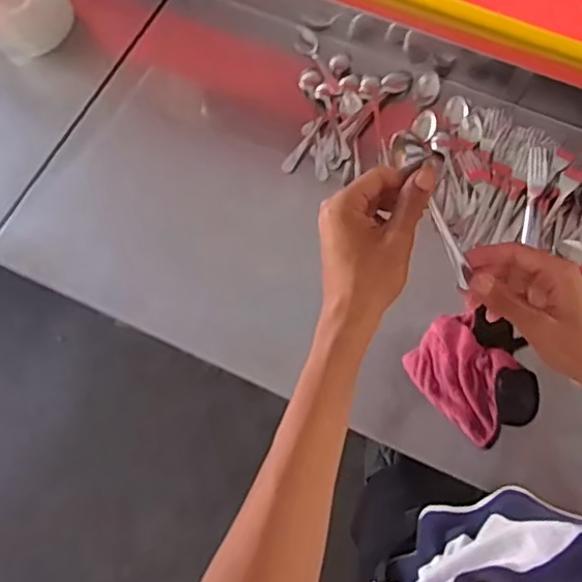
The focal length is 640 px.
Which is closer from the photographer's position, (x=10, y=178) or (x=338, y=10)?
(x=338, y=10)

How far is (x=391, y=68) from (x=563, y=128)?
0.865ft

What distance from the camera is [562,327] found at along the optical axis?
44.3cm

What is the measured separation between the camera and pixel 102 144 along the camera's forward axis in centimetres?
96.6

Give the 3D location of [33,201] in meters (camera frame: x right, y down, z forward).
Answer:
(-0.333, -0.129, 0.940)

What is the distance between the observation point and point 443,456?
3.375ft

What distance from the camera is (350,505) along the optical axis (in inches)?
35.63

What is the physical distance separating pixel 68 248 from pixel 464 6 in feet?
2.05

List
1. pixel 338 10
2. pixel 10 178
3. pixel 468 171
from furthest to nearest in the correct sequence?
pixel 10 178 > pixel 338 10 > pixel 468 171

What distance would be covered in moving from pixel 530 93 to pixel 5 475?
1.65 metres

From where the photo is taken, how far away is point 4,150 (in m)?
1.03

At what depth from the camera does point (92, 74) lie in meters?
1.09

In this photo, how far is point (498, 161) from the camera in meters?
0.79

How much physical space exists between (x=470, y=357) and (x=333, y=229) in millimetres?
332

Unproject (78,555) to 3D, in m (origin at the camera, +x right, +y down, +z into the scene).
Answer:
(-0.479, 0.616, 1.782)

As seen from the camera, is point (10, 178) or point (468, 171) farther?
point (10, 178)

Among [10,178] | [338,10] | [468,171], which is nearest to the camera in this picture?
[468,171]

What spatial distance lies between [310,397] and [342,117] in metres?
0.52

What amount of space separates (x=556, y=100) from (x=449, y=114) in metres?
0.17

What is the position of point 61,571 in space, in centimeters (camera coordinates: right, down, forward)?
(-51.2, 64.6, 177.6)

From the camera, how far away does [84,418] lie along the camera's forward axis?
1845mm

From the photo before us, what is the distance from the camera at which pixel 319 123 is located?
863 millimetres
